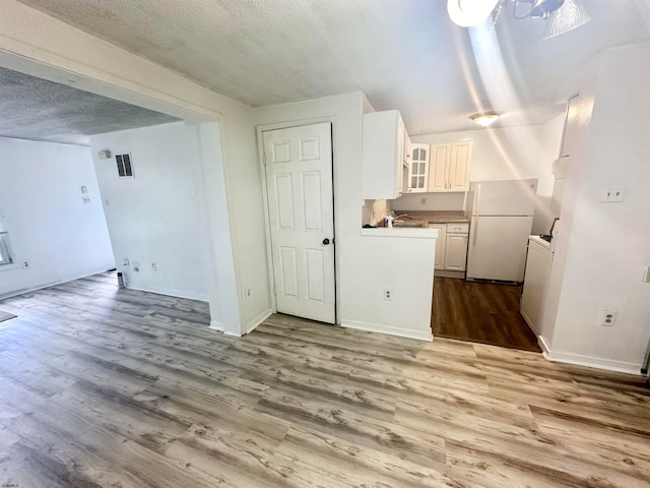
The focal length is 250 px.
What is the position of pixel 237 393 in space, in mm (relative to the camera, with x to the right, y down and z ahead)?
(-673, 1147, 1945)

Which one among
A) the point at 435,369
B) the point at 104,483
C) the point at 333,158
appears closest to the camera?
the point at 104,483

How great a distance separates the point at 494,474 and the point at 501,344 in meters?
1.38

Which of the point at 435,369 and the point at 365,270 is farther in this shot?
the point at 365,270

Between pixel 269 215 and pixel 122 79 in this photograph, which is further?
pixel 269 215

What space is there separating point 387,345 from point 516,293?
7.82 ft

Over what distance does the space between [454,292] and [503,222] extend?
1.28 m

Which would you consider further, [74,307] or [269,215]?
[74,307]

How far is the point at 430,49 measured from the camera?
5.55 feet

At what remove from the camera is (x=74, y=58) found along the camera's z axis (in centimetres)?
136

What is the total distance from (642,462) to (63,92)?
4.70m

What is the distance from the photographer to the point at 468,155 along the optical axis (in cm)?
408

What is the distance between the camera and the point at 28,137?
154 inches

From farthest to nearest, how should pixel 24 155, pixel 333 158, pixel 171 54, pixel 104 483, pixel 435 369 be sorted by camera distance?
pixel 24 155 → pixel 333 158 → pixel 435 369 → pixel 171 54 → pixel 104 483

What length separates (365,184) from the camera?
2520 millimetres

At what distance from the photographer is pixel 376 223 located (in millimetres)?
3395

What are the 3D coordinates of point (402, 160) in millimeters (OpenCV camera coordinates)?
(844, -911, 2762)

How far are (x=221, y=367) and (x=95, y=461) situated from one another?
0.90m

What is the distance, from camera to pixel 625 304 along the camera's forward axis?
6.48ft

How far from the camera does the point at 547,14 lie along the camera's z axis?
126 cm

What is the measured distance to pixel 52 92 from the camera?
2.15 meters

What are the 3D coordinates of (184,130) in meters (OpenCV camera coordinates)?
(-1.77, -1.42, 3.19)

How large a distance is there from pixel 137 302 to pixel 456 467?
4135 mm
